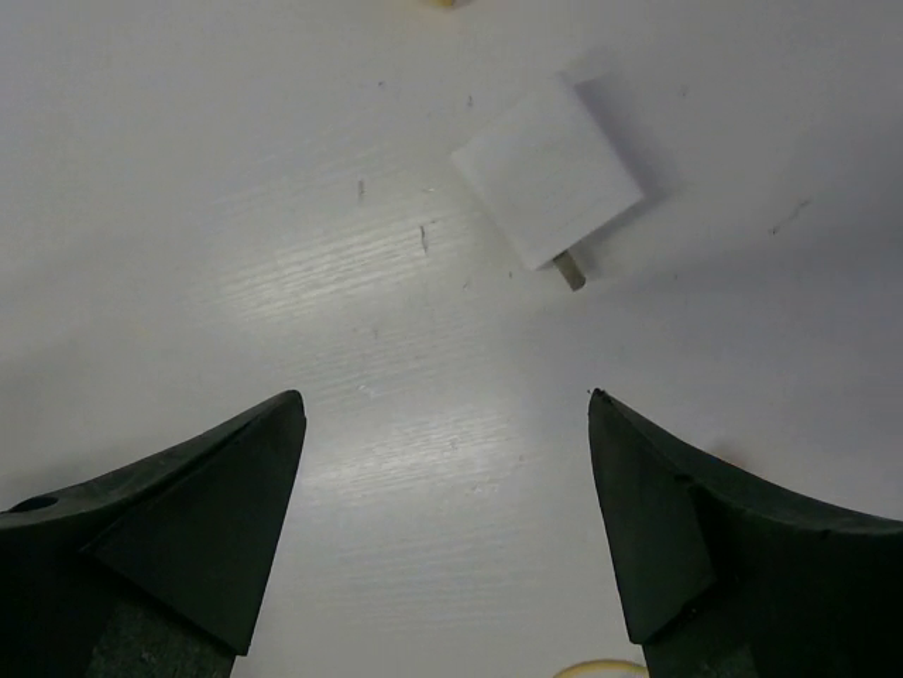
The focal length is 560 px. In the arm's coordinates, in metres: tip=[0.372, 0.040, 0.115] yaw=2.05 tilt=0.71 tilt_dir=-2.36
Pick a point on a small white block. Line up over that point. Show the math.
Small white block: at (548, 170)
Where the gripper would land: (510, 331)
Offset right in the image ≈ 0.018 m
Offset up in the image ≈ 0.066 m
Image right, in the arm's axes = (cos(yaw), sin(yaw)) = (cos(2.05), sin(2.05)) = (-0.461, 0.887)
Image up, in the arm's axes = (-sin(yaw), cos(yaw)) = (-0.887, -0.461)
Move = offset right × image right + offset up × image up = 0.018 × (-0.461, 0.887) + 0.066 × (-0.887, -0.461) = (-0.067, -0.014) m
Goal = tip + move = (0.372, 0.040) + (-0.067, -0.014) = (0.305, 0.026) m
Distance to move = √((-0.067)² + (-0.014)²) = 0.068 m
Lined up already (within 0.02 m)? 0.068 ≥ 0.02, so no
